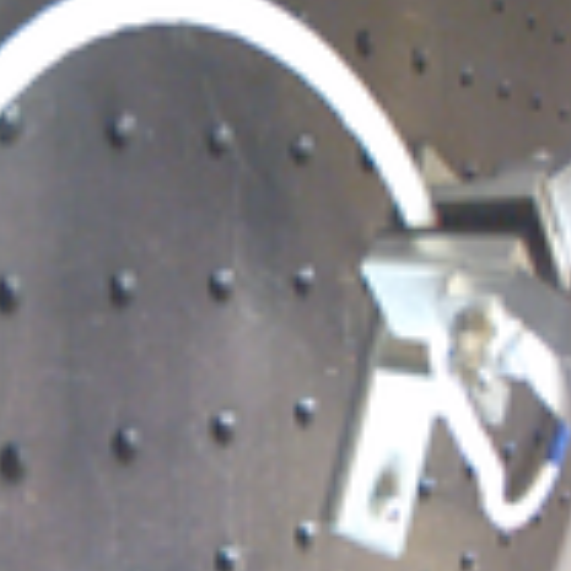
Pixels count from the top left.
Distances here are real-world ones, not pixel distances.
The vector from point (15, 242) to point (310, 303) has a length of 76mm.
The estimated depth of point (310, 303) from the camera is 167mm.
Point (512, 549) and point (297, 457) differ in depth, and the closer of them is point (297, 457).
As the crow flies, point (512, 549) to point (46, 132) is 198mm.
